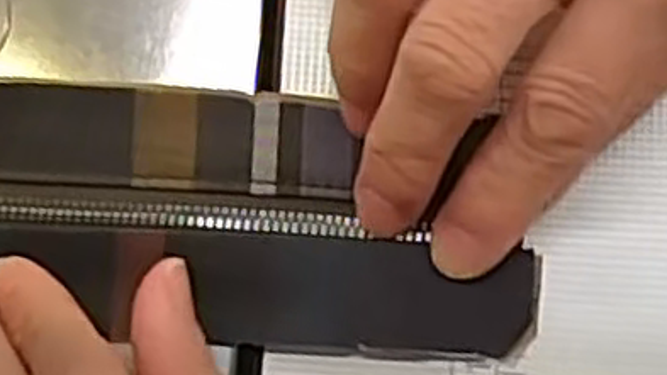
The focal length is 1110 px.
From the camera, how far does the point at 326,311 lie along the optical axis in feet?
0.754

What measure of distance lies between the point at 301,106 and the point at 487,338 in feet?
0.204

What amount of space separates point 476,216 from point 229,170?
0.173ft

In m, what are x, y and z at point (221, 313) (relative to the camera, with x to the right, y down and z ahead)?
(-0.023, 0.026, 0.229)

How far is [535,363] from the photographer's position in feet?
0.760

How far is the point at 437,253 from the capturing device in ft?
0.754

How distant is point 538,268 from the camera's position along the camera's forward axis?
23.4 cm

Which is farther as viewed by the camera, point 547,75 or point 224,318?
point 224,318

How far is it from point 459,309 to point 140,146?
0.075 m

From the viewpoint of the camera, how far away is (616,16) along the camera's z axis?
0.194m

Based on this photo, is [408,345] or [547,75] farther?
[408,345]

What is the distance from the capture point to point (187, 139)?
23.6 cm

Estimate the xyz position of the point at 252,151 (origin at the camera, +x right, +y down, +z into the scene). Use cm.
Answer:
(-1.7, -0.8, 23.7)

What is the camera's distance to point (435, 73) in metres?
0.197

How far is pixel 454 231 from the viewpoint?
0.225 m

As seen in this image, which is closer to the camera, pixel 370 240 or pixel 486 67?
pixel 486 67

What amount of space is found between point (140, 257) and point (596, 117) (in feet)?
0.312

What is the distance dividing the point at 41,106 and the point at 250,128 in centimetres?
4.5

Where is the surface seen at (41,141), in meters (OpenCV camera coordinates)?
(-0.063, -0.010, 0.235)

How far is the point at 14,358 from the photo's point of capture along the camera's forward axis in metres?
0.211
